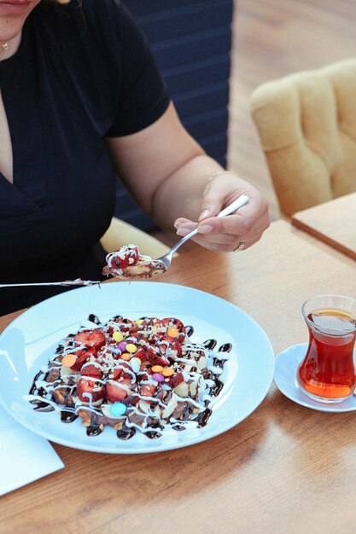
estimated depth of the fork at (183, 240) (m): 1.31
